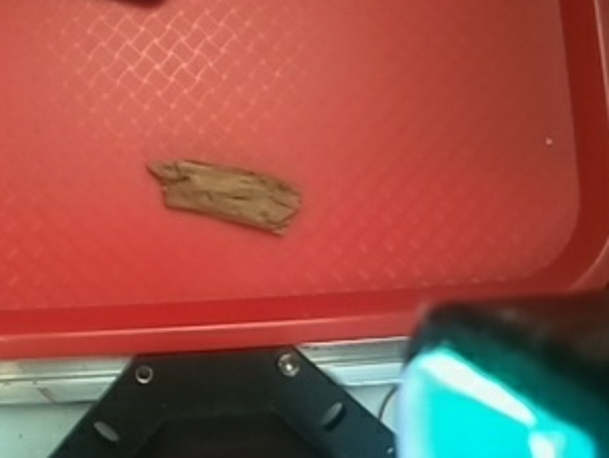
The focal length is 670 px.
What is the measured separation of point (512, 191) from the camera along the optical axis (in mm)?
320

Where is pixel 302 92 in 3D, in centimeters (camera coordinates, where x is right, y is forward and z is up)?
(0.0, 29.7, 6.0)

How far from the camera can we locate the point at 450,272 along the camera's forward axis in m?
0.313

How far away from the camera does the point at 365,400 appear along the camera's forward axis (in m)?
0.305

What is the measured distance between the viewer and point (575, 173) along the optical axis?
32.7 cm

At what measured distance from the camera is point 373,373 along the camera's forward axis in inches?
12.04

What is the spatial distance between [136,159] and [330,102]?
89mm

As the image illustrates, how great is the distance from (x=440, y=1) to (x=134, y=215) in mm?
169

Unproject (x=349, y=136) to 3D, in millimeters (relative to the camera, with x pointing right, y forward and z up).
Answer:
(20, 302, 40)

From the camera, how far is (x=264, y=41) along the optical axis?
292mm

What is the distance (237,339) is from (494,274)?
0.120 metres

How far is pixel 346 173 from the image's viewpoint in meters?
0.302

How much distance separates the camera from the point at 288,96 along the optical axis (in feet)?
0.969

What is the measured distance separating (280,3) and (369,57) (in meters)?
0.047

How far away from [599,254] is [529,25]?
107 millimetres

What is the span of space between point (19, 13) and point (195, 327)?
15.5 centimetres

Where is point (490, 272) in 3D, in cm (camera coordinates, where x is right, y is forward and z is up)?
(8.2, 31.7, -1.9)

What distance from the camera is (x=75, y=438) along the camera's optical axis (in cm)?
26.7
